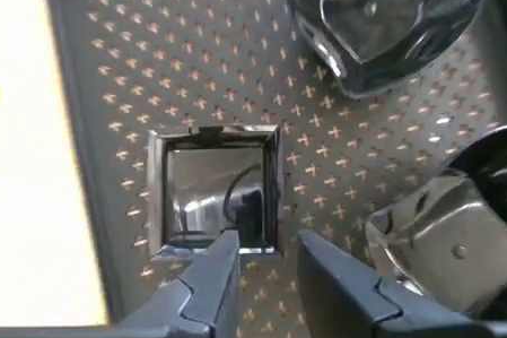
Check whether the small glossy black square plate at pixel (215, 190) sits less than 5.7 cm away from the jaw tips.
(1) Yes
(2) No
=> (2) No
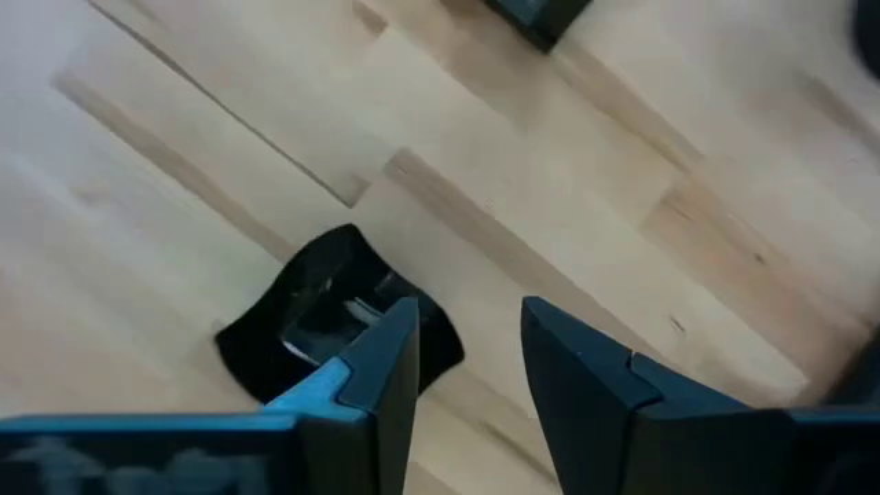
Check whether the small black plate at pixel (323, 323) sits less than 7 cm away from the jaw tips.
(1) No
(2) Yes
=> (1) No
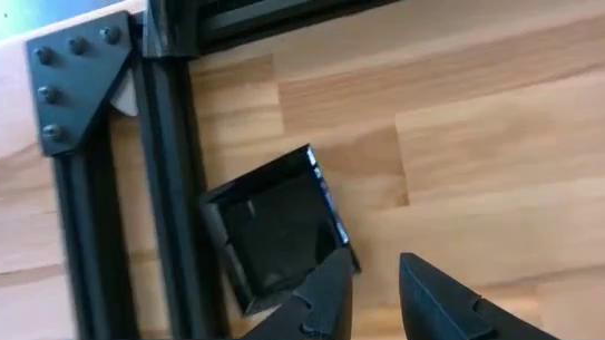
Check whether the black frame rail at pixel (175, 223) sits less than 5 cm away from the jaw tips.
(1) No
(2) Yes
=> (1) No
